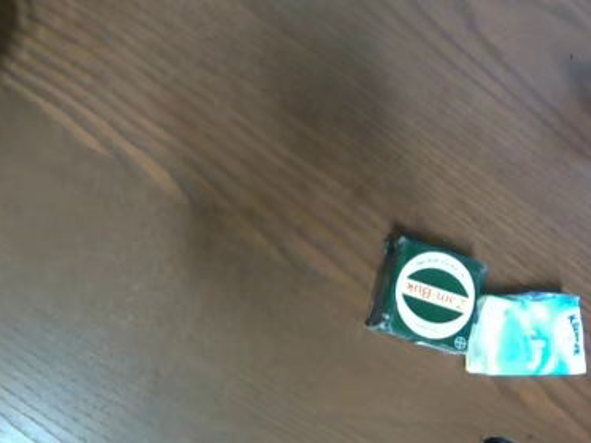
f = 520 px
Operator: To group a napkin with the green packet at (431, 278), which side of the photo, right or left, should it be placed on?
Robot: right
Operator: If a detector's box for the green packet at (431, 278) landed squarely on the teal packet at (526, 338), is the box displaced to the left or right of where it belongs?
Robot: right
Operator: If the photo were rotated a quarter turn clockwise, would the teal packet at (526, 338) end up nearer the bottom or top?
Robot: bottom
